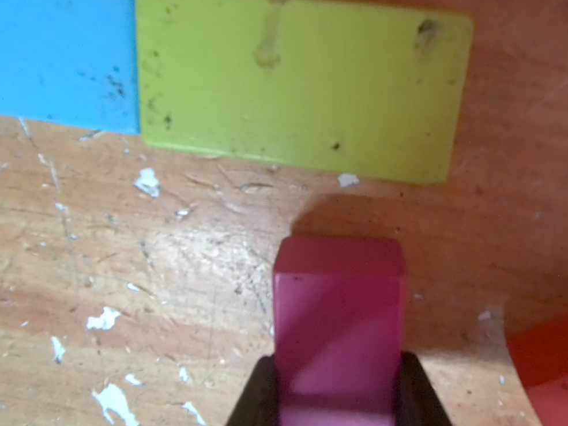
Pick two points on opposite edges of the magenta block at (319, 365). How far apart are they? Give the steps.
Actual size ≈ 2.7 cm
Edges: (276, 364), (398, 369)
Size in pixels = √((398 - 276)² + (369 - 364)²) = 122 px
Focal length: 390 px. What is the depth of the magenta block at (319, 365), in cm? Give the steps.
Distance = focal length · actual size / size in pixels = 390 · 2.7 / 122 = 8.6 cm
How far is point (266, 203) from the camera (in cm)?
9.7
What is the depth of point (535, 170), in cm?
8.6
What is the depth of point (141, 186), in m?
0.100
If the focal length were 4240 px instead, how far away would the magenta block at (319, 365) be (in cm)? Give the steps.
Distance = focal length · actual size / size in pixels = 4240 · 2.7 / 122 = 93.8 cm
